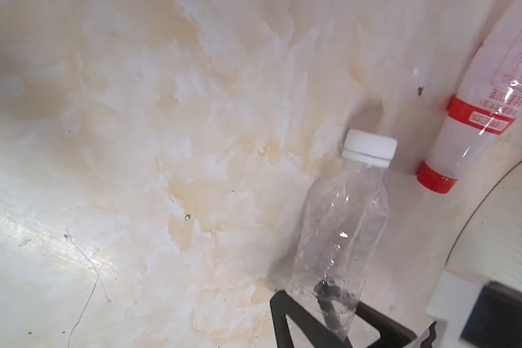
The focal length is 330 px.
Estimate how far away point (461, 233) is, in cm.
47.9
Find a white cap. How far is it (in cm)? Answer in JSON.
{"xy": [367, 147], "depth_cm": 22.0}
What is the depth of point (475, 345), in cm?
17.8
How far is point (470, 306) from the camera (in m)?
0.177
